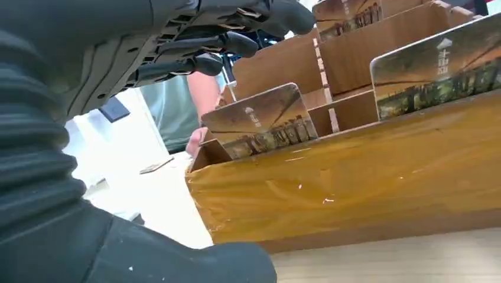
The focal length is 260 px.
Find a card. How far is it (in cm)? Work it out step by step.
Position in the image: (263, 123)
Edge pixels: (218, 140), (306, 109)
Apparent size = √((306 - 218)² + (140 - 109)²) = 93 px
True size ≈ 5.2 cm
Depth = focal length × true size / apparent size = 260 × 5.2 / 93 = 14.5 cm
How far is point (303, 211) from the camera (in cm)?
15.0
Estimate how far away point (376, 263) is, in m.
0.14
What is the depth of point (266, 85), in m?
0.29
